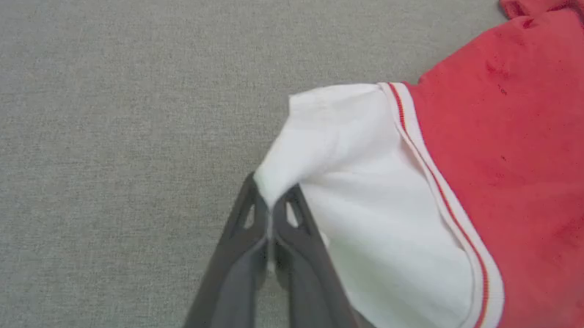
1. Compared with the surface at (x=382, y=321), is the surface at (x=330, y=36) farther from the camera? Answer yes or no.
yes
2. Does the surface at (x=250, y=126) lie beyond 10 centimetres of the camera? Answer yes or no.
yes
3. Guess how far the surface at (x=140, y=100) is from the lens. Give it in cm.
24 centimetres
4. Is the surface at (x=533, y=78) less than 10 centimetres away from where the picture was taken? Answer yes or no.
no
